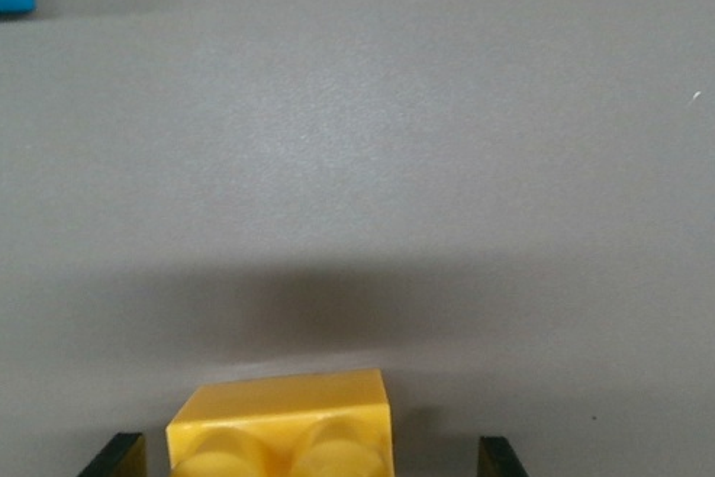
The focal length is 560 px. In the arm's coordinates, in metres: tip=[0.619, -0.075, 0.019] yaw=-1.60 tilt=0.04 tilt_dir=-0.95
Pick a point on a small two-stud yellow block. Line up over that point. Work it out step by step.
Small two-stud yellow block: at (263, 450)
Spot straight below the gripper: (314, 447)
Error right in the picture ≈ -0.015 m
Error up in the picture ≈ 0.001 m
Picture right, in the arm's axes = (cos(yaw), sin(yaw)) = (cos(-1.60), sin(-1.60)) = (-0.029, -1.000)
Picture up, in the arm's axes = (-sin(yaw), cos(yaw)) = (1.000, -0.029)
Move = error right × picture right + error up × picture up = -0.015 × (-0.029, -1.000) + 0.001 × (1.000, -0.029) = (0.001, 0.015) m
Target = tip + move = (0.619, -0.075) + (0.001, 0.015) = (0.620, -0.060) m
Length of the move = √(0.001² + 0.015²) = 0.015 m
Lined up to begin with (within 0.02 m)? 0.015 < 0.02, so yes
